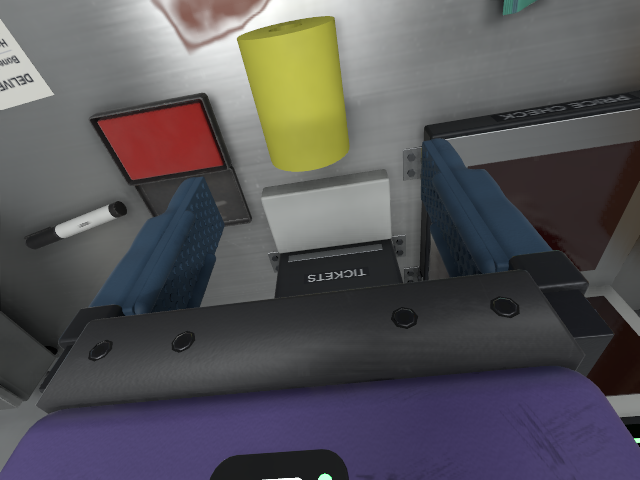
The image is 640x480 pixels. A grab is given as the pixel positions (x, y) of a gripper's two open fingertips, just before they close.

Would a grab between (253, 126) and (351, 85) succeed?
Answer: Yes

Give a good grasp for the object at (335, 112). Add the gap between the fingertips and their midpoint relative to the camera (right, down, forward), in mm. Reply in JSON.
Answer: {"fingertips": [[246, 108], [356, 89]], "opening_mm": 90, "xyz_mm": [-16, -113, 266]}

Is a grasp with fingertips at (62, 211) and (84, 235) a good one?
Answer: Yes

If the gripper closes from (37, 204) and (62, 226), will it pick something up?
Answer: No

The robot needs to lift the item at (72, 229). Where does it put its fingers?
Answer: [[63, 210], [88, 234]]

